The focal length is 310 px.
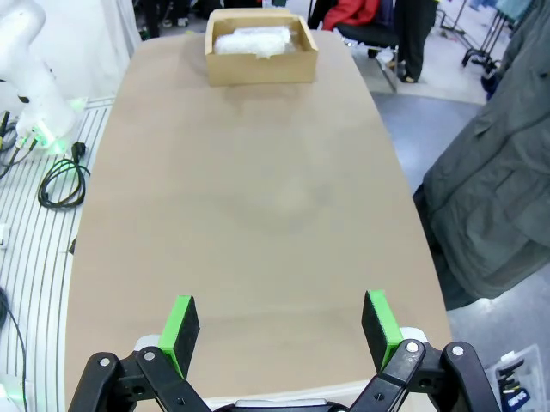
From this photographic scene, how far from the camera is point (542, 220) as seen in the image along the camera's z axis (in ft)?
1.262

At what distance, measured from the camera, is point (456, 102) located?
2.225m

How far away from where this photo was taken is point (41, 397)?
0.419m

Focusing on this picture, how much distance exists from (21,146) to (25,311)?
0.453 m

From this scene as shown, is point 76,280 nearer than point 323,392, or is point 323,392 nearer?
point 323,392

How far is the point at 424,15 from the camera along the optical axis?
174.9 cm

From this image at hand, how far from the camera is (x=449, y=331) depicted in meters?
0.415

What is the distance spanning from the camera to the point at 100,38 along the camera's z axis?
1.427 m

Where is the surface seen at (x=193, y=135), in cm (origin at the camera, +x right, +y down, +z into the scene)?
(-15.9, -15.2, 58.4)

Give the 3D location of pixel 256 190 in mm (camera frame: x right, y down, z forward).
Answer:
(-32, -39, 528)

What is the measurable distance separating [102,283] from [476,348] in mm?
1604

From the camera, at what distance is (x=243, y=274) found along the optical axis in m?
0.452

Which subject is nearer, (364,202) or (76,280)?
(76,280)

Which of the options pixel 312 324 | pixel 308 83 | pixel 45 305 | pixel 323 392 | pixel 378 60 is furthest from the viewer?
pixel 378 60

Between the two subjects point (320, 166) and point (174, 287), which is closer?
point (174, 287)

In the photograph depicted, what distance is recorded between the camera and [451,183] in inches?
22.39

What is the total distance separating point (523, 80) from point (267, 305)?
0.546m

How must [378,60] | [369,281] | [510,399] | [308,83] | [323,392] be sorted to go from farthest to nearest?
[378,60] > [510,399] > [308,83] > [369,281] > [323,392]

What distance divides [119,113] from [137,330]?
1.530ft

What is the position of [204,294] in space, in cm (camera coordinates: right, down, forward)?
(-10.3, 11.7, 43.3)

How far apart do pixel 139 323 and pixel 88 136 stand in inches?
23.67

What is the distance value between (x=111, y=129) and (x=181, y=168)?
0.211 meters

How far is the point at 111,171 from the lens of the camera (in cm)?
53.3
